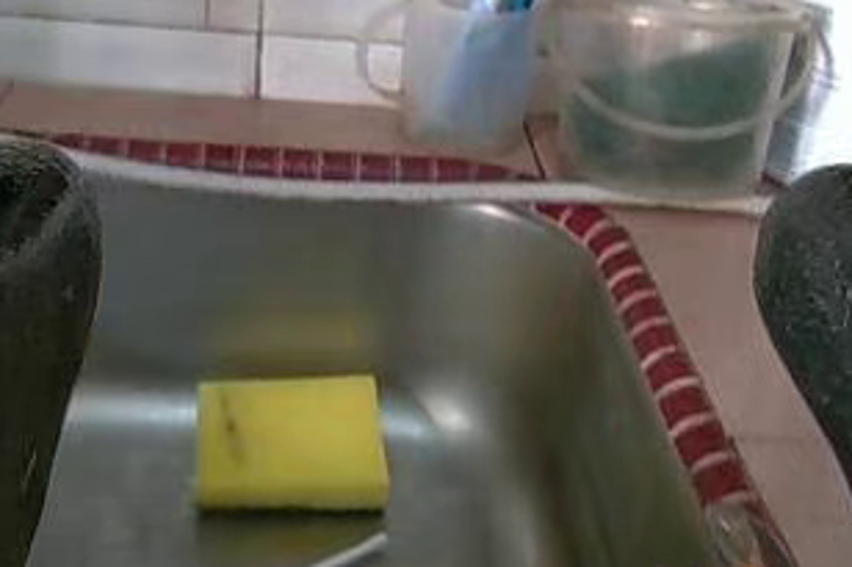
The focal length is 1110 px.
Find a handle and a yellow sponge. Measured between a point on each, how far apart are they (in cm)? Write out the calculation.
Handle: pixel (383, 17), depth ≈ 60.2 cm
Yellow sponge: pixel (278, 443), depth ≈ 55.3 cm
Offset in the image plane ≈ 22.4 cm
Depth offset = 60.2 - 55.3 = 4.9 cm
Distance = sqrt(offset in the image plane^2 + depth offset^2) = sqrt(22.4^2 + 4.9^2) = 22.9 cm
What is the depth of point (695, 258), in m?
0.49
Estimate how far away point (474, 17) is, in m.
0.54
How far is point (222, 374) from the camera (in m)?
0.59
